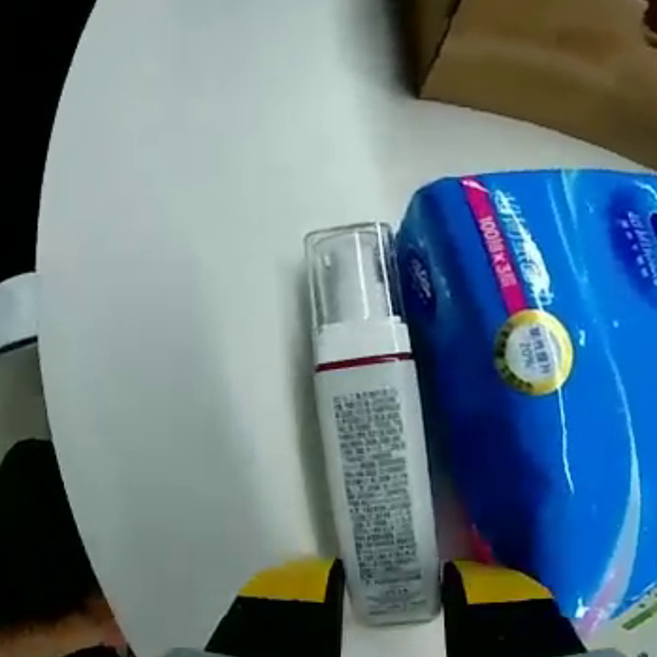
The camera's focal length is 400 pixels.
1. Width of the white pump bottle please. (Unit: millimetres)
~27 millimetres.
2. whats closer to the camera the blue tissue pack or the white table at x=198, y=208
The blue tissue pack.
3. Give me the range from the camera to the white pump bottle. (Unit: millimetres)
~104 millimetres.
